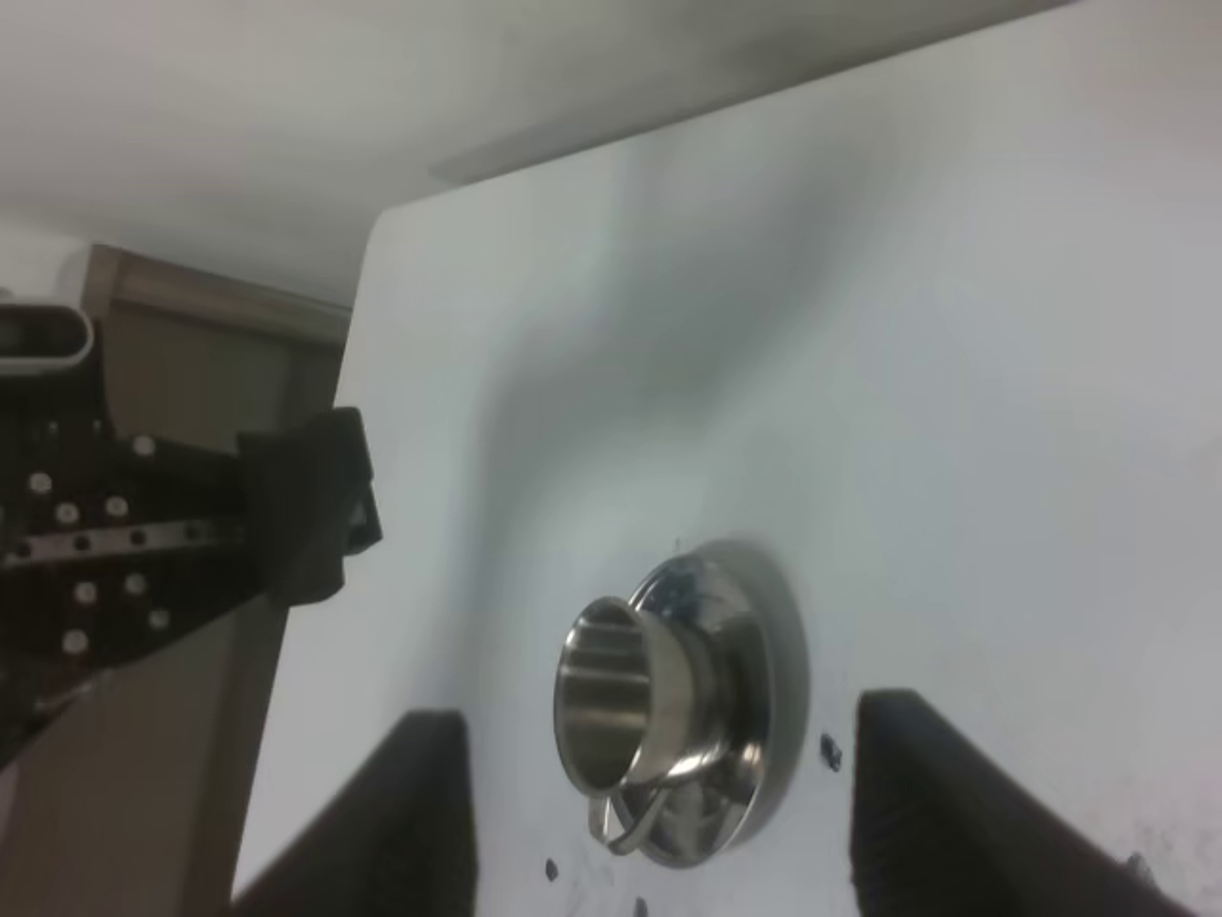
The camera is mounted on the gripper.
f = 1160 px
Input: With a dark bar growing down from the image's top, would the cup stay uncovered longer than the handle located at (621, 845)?
(1) no
(2) yes
Output: 1
Input: Once the picture is rotated 180 degrees, which would have the larger top-origin y pixel value, the handle or the cup?
(1) the handle
(2) the cup
Output: 2
